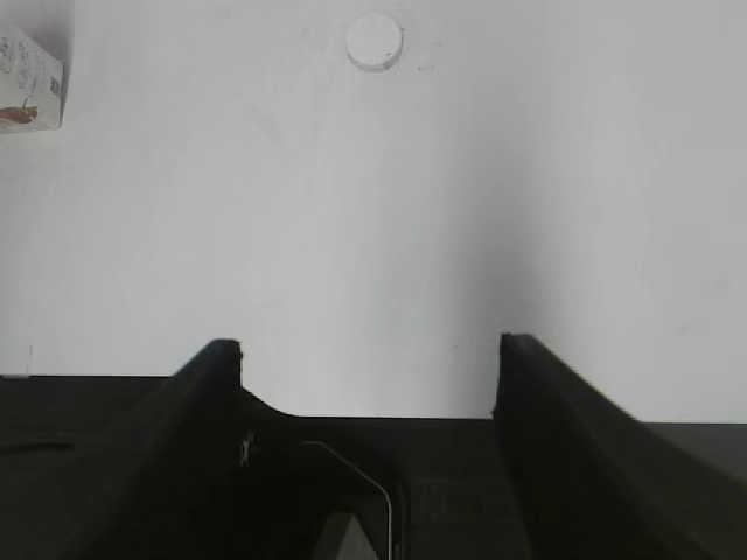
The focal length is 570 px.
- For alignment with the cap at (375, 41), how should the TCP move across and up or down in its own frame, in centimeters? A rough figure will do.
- Move the gripper 1 cm right and 5 cm up.
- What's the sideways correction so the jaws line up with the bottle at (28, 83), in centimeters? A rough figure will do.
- Looks like 22 cm left.
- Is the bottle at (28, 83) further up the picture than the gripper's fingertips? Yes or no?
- Yes.
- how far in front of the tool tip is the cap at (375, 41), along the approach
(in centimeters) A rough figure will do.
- That'd be 32 cm.
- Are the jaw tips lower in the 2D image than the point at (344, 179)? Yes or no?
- Yes.
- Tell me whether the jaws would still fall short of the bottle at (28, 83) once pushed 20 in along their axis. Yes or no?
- No
